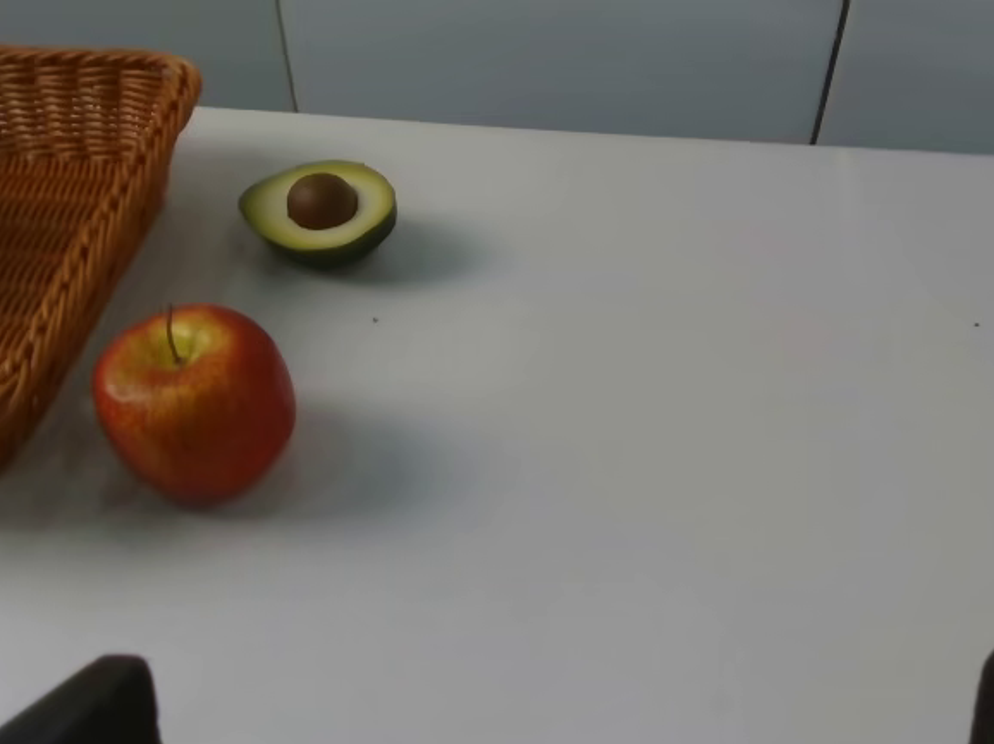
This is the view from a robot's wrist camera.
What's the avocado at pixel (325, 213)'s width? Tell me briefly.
Roughly 7.5 cm.
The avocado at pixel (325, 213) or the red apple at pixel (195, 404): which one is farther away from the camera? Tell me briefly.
Probably the avocado.
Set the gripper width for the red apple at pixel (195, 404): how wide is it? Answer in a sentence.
I'd put it at 7.5 cm.
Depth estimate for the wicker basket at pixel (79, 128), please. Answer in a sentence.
The camera is 60.9 cm from the wicker basket at pixel (79, 128).
